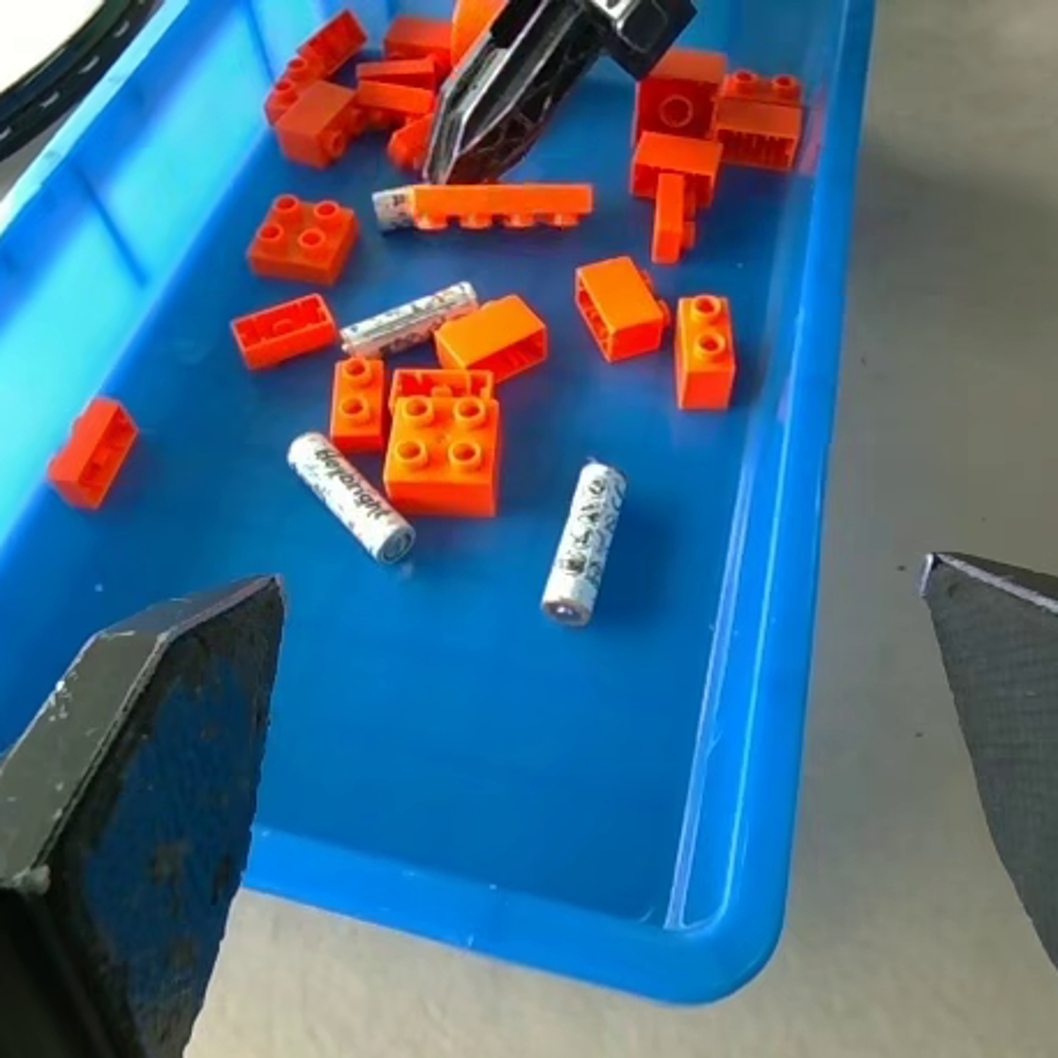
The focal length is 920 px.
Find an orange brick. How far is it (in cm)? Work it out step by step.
Location: (705, 340)
Endpoints: (705, 296), (705, 407)
Size in pixels = 407 - 296 = 111 px
True size ≈ 3.3 cm
Distance from the camera = focal length · true size / size in pixels = 920 · 3.3 / 111 = 27.4 cm
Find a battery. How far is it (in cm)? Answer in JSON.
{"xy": [317, 460], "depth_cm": 26.1}
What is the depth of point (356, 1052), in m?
0.203
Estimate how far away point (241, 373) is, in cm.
29.4
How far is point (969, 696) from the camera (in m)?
0.092
